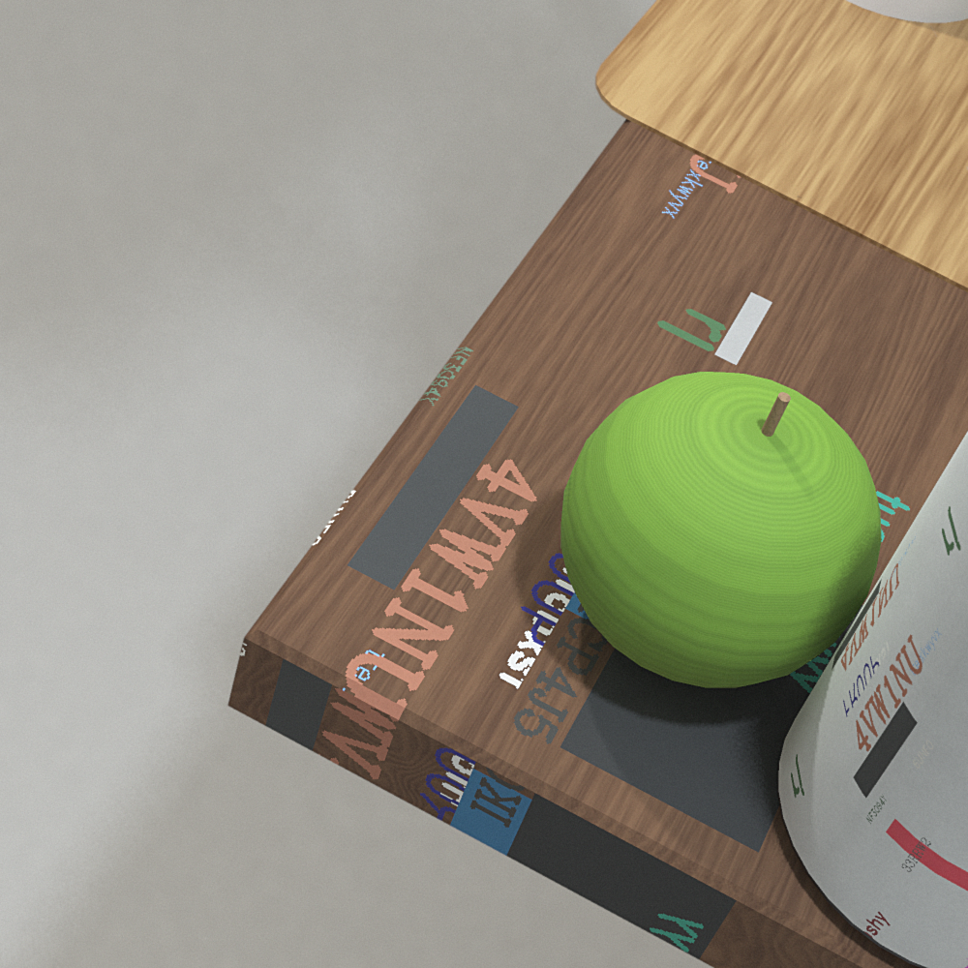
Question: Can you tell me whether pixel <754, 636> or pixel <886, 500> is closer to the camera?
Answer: Pixel <754, 636>

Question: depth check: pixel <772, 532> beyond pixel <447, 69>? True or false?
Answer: False

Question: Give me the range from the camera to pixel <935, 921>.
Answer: 38.8 centimetres

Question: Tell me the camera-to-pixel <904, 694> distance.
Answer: 36.8 centimetres

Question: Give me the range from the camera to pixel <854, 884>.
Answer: 39.6 centimetres

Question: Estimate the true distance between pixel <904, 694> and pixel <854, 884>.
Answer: 4.8 centimetres

